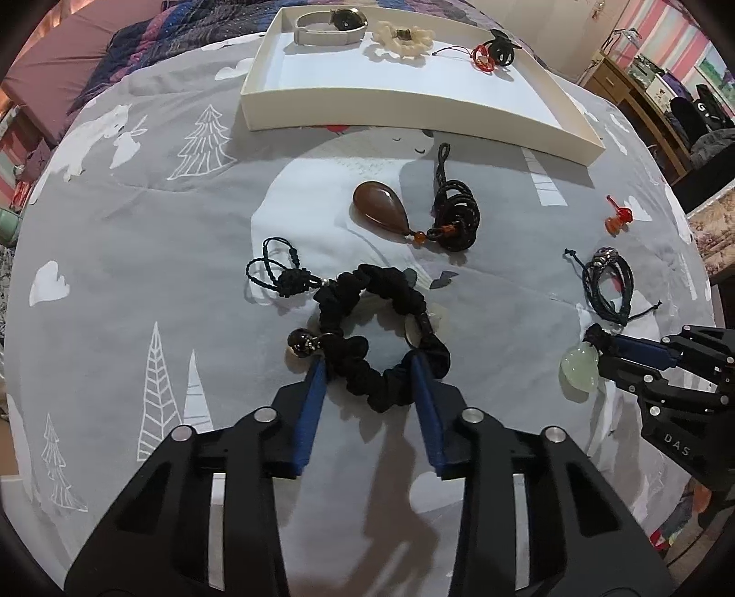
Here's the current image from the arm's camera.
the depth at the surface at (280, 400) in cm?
8.6
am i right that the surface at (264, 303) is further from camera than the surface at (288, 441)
yes
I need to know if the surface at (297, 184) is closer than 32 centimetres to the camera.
yes
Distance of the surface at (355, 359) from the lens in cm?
12.1
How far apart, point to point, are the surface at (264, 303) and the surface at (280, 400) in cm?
6.1
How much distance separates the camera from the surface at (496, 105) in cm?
21.3
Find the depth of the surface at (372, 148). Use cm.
17.1
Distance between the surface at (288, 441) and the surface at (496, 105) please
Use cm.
30.6
